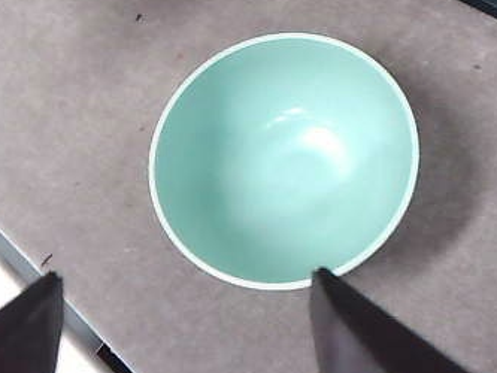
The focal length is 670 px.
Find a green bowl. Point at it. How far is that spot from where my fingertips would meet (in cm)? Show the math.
Where the fingertips would meet: pixel (189, 292), depth ≈ 12.3 cm
Green bowl: pixel (284, 160), depth ≈ 35.3 cm
Forward = object depth − fingertip depth = 35.3 − 12.3 = 23.0 cm
Right of the fingertips ≈ 5.2 cm
Down from the fingertips ≈ -1.4 cm
Straight-line distance = √(forward² + right² + down²) = √(23.0² + 5.2² + (-1.4)²) = 23.6 cm
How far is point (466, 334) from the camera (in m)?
0.294
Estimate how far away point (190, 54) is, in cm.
39.9
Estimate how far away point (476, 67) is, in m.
0.337
